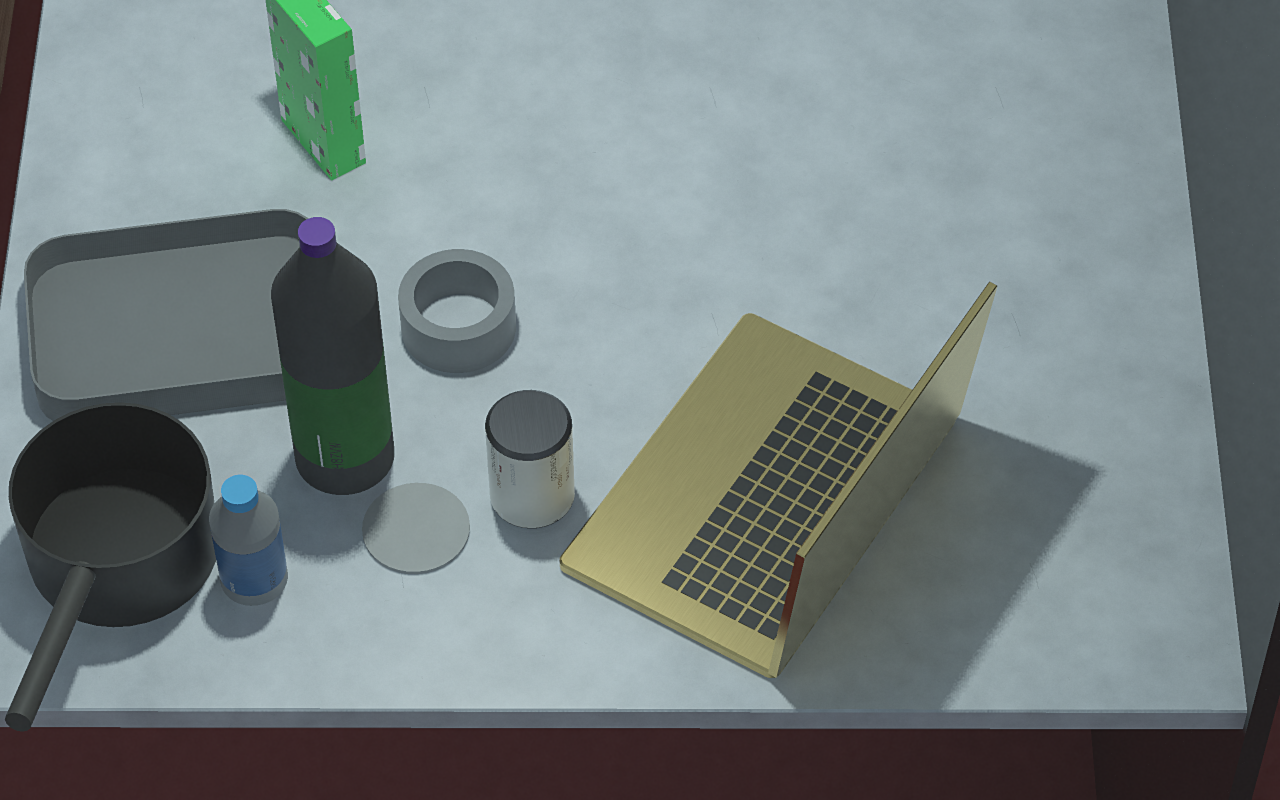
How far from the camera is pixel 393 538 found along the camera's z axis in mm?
3028

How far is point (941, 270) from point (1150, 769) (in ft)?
2.042

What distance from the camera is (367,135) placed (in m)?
3.304

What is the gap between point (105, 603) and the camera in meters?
2.949

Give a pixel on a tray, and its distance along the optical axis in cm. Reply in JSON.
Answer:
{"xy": [159, 314], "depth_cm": 317.5}

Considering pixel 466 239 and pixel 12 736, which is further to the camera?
pixel 12 736

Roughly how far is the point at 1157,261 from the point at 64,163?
1.020 meters

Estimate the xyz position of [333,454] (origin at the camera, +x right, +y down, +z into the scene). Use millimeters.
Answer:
(-263, 47, 3011)

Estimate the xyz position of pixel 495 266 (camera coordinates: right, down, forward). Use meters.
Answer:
(-0.130, -0.120, 3.148)

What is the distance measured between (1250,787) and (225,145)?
1.116m

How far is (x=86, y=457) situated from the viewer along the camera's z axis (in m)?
3.046

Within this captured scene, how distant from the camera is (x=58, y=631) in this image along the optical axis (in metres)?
2.851

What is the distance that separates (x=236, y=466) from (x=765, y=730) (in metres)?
1.100

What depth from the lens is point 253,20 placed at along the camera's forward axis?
11.127ft

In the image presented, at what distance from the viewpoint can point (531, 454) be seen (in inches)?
116.15

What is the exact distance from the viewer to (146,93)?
333.7cm

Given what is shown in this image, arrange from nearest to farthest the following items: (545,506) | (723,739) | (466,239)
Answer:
(545,506) → (466,239) → (723,739)

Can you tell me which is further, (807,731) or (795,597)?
(807,731)

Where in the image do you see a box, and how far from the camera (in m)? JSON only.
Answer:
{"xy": [317, 82], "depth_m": 3.165}
